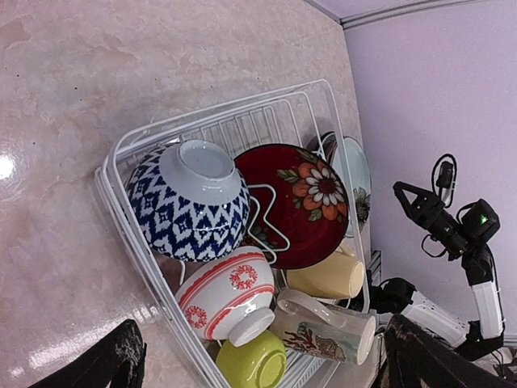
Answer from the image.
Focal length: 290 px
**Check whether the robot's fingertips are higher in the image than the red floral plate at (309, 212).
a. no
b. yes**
a

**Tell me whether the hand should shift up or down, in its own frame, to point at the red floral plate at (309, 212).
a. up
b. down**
b

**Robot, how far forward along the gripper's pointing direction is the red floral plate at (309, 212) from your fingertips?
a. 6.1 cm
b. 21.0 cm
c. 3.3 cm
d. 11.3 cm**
b

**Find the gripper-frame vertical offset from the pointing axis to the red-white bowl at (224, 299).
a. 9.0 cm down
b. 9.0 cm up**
a

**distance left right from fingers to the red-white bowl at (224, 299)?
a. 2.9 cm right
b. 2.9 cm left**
b

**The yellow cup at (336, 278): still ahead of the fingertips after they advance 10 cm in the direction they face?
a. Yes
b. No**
a

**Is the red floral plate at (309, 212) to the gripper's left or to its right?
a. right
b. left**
a

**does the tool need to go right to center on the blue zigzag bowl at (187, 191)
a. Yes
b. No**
b

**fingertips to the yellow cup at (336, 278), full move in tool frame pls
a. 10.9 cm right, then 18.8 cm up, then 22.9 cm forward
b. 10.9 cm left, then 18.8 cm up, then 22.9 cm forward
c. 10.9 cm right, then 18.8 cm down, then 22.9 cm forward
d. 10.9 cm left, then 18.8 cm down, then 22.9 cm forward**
c

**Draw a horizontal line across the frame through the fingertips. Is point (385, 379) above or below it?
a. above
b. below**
b

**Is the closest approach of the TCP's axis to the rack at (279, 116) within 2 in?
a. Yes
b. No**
a

